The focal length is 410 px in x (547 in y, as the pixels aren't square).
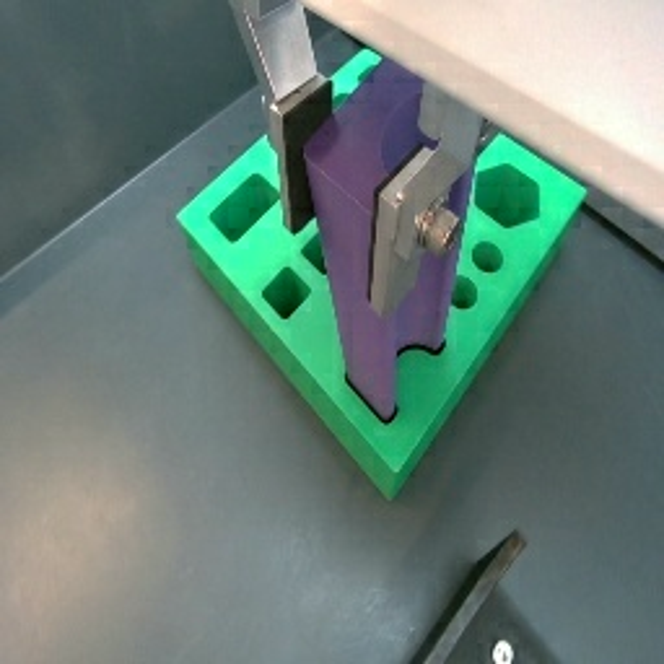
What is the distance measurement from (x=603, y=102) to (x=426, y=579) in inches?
9.50

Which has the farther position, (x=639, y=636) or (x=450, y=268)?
(x=639, y=636)

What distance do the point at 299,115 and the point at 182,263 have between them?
0.876 ft

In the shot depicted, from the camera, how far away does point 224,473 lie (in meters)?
0.291

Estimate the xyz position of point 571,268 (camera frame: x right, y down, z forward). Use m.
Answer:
(0.210, -0.040, 0.340)

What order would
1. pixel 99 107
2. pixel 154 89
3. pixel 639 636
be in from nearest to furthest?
pixel 639 636 → pixel 99 107 → pixel 154 89

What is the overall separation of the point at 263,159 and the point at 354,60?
123 millimetres

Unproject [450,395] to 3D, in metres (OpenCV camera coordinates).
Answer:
(0.077, 0.030, 0.250)

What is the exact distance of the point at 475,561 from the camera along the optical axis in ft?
0.844

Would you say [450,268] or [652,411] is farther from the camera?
[652,411]

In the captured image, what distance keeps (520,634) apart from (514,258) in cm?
18.1

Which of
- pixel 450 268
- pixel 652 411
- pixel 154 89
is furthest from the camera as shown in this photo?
pixel 154 89

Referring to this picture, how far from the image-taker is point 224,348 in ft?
1.089

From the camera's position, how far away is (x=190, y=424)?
12.12 inches

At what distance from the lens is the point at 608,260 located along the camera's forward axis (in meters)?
0.341

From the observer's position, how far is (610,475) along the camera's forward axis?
0.893ft

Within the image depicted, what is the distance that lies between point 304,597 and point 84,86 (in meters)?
0.376

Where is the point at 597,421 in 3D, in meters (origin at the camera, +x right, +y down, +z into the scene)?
(0.196, 0.048, 0.287)

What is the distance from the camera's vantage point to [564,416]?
291mm

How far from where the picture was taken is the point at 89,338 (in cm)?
34.5

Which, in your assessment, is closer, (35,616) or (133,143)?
(35,616)

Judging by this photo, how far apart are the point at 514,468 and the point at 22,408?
1.241 ft

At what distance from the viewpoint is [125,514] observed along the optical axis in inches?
11.15
